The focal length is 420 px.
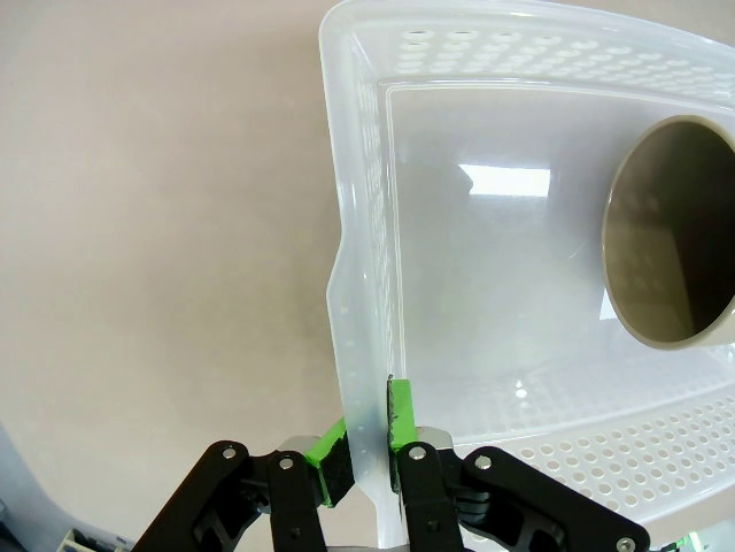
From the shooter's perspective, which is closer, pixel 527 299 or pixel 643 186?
pixel 643 186

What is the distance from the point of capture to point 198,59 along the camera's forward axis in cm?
15.8

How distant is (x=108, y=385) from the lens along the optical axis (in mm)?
240

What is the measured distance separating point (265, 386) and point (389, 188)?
5.15 inches

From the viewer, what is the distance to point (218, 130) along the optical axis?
0.172 m

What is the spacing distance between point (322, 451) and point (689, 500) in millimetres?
204

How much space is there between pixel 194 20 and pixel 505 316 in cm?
20.6

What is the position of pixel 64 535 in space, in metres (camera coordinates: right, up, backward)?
(-0.393, -0.329, -0.362)

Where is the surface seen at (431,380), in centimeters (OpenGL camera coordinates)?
(3.4, -5.2, -21.7)

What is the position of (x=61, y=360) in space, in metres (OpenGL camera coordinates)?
(-0.218, -0.056, -0.236)

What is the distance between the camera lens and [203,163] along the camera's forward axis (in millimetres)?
178

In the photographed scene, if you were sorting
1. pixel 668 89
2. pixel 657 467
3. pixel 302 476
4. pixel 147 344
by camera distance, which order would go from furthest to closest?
pixel 147 344 → pixel 657 467 → pixel 668 89 → pixel 302 476

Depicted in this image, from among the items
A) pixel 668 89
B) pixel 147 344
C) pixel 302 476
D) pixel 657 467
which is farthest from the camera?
pixel 147 344

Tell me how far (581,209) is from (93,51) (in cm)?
25.5

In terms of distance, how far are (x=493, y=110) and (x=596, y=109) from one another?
0.159ft

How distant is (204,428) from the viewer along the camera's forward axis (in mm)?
245

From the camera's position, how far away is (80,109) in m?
0.168

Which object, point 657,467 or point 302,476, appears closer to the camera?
point 302,476

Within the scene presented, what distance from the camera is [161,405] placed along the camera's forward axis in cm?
24.2

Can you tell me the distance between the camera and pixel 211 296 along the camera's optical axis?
206 mm

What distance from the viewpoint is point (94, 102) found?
0.166 m

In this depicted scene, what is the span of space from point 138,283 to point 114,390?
3.69 inches

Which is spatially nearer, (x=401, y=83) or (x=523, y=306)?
(x=401, y=83)
